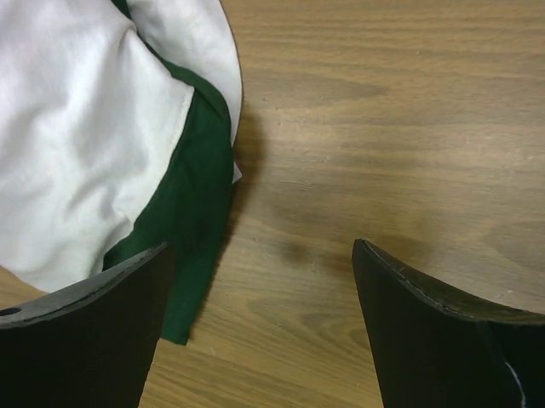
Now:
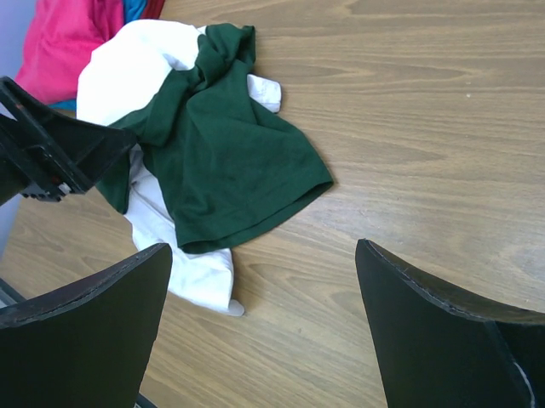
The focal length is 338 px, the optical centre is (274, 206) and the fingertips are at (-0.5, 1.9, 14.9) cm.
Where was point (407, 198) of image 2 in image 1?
[336, 158]
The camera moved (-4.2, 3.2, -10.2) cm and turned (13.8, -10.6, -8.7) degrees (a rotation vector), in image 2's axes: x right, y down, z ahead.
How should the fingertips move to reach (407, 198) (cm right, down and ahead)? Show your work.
Same point in image 1: (336, 158)
Lens distortion: small
Without the rotation = (336, 158) rotated by (-13.8, 10.6, 8.7) degrees = (404, 255)
Disparity in y = 255 - 198 = 57 px
Pixels from centre = 255 - 206 = 49 px
Depth = (focal length * move down - pixels from centre * move ahead) / disparity = (338 * 3.2 - 49 * (-10.2)) / 57 = (1081.6 - (-499.8)) / 57 = 1581.4 / 57 = 27.7 cm
Right of the camera = (x - centre x) * depth / focal length = (407 - 274) * 27.7 / 338 = 10.9 cm
Down from the camera = (y - centre y) * depth / focal length = (198 - 206) * 27.7 / 338 = -0.7 cm
Offset = (right, down, depth) - fingertips = (10.9, -0.7, 27.7) - (-0.5, 1.9, 14.9) = (11.4, -2.6, 12.8) cm
Between the fingers? no
